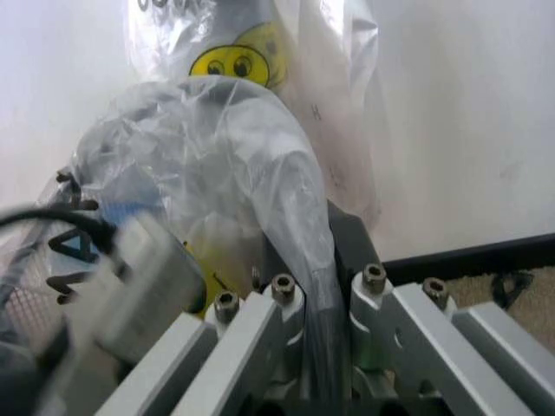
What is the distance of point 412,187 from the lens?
453 mm

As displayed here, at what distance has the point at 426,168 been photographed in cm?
43.7

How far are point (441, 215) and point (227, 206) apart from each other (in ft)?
1.484

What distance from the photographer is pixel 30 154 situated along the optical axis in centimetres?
52.7

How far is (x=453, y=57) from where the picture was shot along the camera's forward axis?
37.0 centimetres

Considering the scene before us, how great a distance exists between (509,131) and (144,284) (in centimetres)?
49.7

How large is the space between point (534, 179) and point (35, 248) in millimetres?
604

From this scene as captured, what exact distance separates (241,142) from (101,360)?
0.082m

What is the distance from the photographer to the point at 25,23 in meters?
0.424

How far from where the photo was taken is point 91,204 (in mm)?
176

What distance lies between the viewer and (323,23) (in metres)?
0.261

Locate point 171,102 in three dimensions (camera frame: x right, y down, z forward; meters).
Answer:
(-0.048, -0.038, 0.132)

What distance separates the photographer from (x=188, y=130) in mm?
125

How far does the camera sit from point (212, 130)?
0.390ft

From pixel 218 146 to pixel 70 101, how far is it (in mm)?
489

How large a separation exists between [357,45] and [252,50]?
15.3cm

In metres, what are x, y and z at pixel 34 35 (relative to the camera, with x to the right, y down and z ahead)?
(-0.369, -0.201, 0.430)

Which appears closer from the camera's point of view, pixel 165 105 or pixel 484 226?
pixel 165 105

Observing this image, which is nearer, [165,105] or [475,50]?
[165,105]

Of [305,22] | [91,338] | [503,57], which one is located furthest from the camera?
[503,57]

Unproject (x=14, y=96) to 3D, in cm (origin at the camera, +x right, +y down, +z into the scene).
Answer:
(-44.4, -14.6, 47.8)

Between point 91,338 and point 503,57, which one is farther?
point 503,57

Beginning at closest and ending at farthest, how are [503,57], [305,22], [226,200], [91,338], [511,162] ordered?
[91,338], [226,200], [305,22], [503,57], [511,162]
